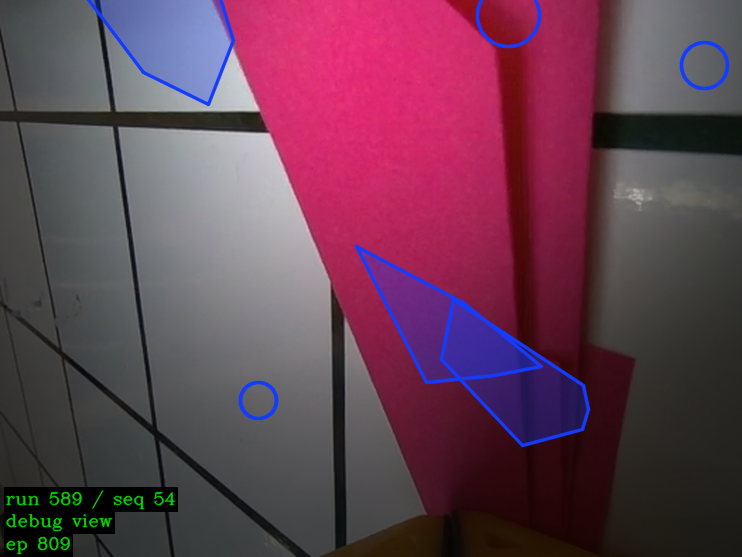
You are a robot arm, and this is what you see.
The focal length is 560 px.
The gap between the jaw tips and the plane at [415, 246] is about 0.049 m.
